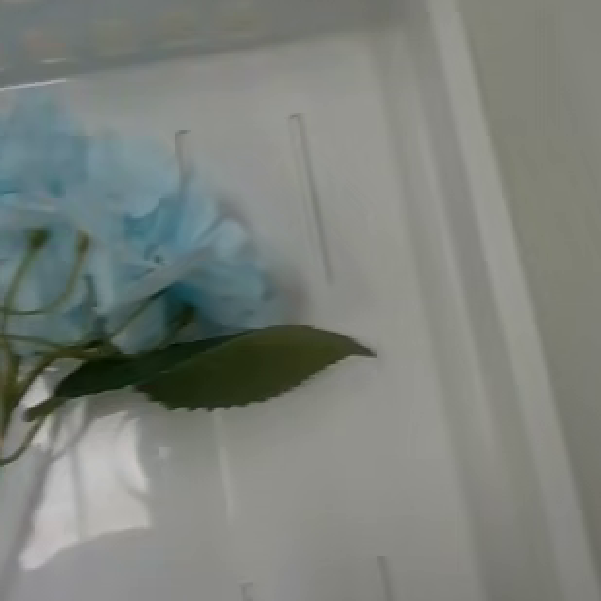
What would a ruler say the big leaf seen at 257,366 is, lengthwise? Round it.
End to end, the big leaf seen at 257,366 spans about 7 centimetres.

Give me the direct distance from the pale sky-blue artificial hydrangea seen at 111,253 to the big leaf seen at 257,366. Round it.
A straight line from the pale sky-blue artificial hydrangea seen at 111,253 to the big leaf seen at 257,366 would be 7 centimetres long.

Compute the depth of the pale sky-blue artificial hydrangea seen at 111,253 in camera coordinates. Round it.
The pale sky-blue artificial hydrangea seen at 111,253 has a depth from the camera of 24 centimetres.

